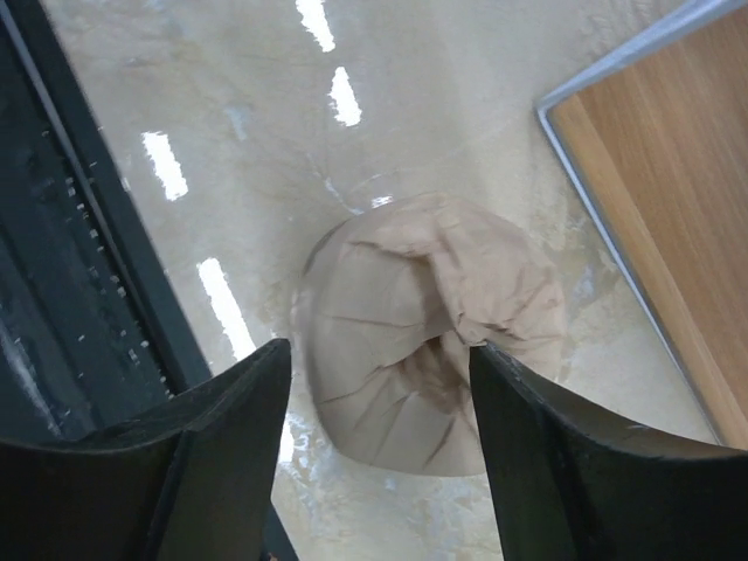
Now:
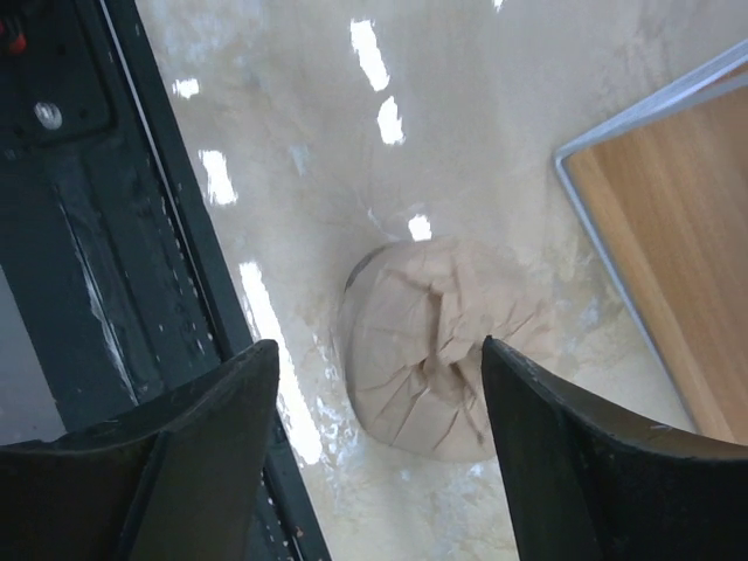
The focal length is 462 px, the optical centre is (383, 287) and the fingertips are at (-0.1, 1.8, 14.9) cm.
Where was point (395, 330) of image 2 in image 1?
[367, 319]
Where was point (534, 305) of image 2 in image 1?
[543, 272]
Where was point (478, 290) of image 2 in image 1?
[478, 252]
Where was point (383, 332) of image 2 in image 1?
[352, 322]
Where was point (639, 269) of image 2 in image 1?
[637, 232]
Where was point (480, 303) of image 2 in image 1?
[483, 268]
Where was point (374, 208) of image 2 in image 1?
[333, 178]
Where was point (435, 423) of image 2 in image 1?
[426, 434]
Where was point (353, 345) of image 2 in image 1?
[316, 344]
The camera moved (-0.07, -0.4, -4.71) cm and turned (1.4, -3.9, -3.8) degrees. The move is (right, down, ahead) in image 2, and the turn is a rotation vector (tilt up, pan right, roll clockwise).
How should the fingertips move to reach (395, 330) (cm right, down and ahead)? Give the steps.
Same point in image 1: (367, 319)
Lens distortion: small
Corrected for the turn = (367, 319) rotated by (-1.4, 3.9, 3.8) degrees = (396, 330)
Parallax in x = 396 - 395 = 1 px, too small to triangulate
Depth by eye ≈ 20.0 cm
Right of the camera = (x - centre x) × depth / focal length = (395 - 383) × 20.0 / 462 = 0.5 cm
Down from the camera = (y - centre y) × depth / focal length = (330 - 287) × 20.0 / 462 = 1.9 cm
Offset = (right, down, depth) - fingertips = (0.5, 1.9, 20.0) - (-0.1, 1.8, 14.9) = (0.6, 0.1, 5.1) cm
Would closing now pinch that exact spot? no
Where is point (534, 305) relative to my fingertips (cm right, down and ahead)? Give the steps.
Same point in image 1: (543, 272)
Lens distortion: small
Corrected for the turn = (543, 272) rotated by (-1.4, 3.9, 3.8) degrees = (579, 295)
Parallax in x = 579 - 534 = 45 px
Pixels from centre = 579 - 383 = 196 px
Depth = (focal length × move right - pixels from centre × move ahead) / parallax = (462 × (-0.07) - 196 × (-4.71)) / 45 = (-32.34 - (-923.16)) / 45 = 890.82 / 45 = 19.8 cm
Right of the camera = (x - centre x) × depth / focal length = (534 - 383) × 19.8 / 462 = 6.5 cm
Down from the camera = (y - centre y) × depth / focal length = (305 - 287) × 19.8 / 462 = 0.8 cm
Offset = (right, down, depth) - fingertips = (6.5, 0.8, 19.8) - (-0.1, 1.8, 14.9) = (6.6, -1.0, 4.9) cm
Would closing now pinch that exact spot? no
